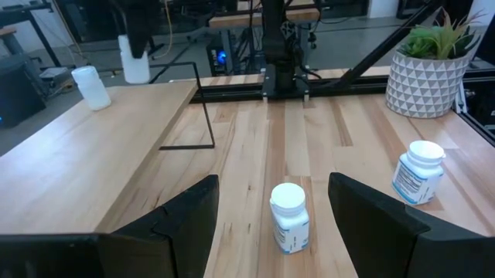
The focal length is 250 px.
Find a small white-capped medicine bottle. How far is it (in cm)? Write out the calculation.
Position in the image: (91, 88)
Opposite edges: (81, 67), (102, 108)
Span in pixels = sqrt((102 - 81)**2 + (108 - 67)**2) = 46 px
Real span ~ 6.5 cm
Distance = focal length * real span / span in pixels = 250 * 6.5 / 46 = 35.3 cm
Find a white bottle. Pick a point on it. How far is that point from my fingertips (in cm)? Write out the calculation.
Where the fingertips would meet: at (273, 185), depth ~ 11.0 cm
White bottle: at (288, 201), depth ~ 28.5 cm
Forward = object depth - fingertip depth = 28.5 - 11.0 = 17.5 cm
Right of the fingertips ~ 3.3 cm
Down from the fingertips ~ 4.8 cm
Distance = sqrt(forward**2 + right**2 + down**2) = sqrt(17.5**2 + 3.3**2 + 4.8**2) = 18.4 cm
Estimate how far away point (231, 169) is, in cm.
46.6
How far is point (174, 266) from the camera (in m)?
0.061
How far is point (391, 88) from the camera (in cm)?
55.2
